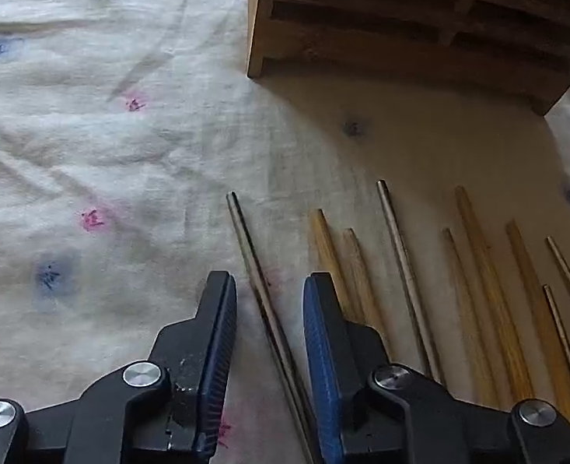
Input: between the spot at <343, 355> and the spot at <458, 29> which is further from camera
[A] the spot at <343, 355>
[B] the spot at <458, 29>
Output: [B] the spot at <458, 29>
Input: Could you work out the distance between the spot at <259, 50> and the spot at <223, 451>?
[A] 241 mm
[B] 67 mm
[C] 127 mm
Output: [C] 127 mm
Input: Give me the depth of the spot at <246, 209>.
[A] 142 mm
[B] 85 mm
[C] 399 mm
[D] 238 mm
Output: [A] 142 mm
Input: Of the spot at <223, 451> and the spot at <14, 90>, which has the smaller depth?
[A] the spot at <223, 451>
[B] the spot at <14, 90>
Output: [A] the spot at <223, 451>
Input: Distance from the spot at <458, 29> to the spot at <246, 209>?
[A] 629 mm
[B] 97 mm
[C] 181 mm
[D] 337 mm
Output: [B] 97 mm
Input: the camera and the spot at <259, 50> less than 250 mm apart?
[A] No
[B] Yes
Output: [B] Yes
